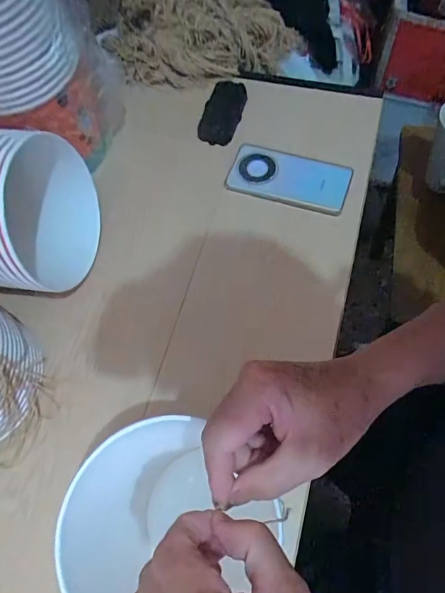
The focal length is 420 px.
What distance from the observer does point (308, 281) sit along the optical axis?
0.546 metres

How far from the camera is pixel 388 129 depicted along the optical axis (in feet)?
3.996

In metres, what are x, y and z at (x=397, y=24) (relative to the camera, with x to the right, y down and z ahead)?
(0.414, -0.625, 0.986)

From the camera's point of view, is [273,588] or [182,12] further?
[182,12]

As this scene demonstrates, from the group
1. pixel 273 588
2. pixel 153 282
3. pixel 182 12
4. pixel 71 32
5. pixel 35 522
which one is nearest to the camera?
pixel 273 588

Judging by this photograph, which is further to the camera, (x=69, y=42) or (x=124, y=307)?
(x=124, y=307)

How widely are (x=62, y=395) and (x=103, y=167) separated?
0.313 meters

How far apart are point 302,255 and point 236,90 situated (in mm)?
287

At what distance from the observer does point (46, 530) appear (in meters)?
0.446

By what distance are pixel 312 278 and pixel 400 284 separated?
28.3cm

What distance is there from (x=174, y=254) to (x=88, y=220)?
0.114 metres

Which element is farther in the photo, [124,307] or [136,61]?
[136,61]

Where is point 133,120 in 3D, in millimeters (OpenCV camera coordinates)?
(-120, -242, 632)

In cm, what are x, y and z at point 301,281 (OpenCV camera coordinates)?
(10.8, -1.7, 54.9)

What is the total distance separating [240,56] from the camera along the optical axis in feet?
2.278

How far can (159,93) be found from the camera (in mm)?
674

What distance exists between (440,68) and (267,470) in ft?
3.980

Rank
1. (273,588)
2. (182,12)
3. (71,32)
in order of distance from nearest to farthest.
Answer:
(273,588) → (71,32) → (182,12)

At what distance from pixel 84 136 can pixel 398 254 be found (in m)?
0.535

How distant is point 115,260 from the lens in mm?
586

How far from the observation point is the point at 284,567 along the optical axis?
19.5cm

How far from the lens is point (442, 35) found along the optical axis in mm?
1013

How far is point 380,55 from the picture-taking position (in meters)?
1.051
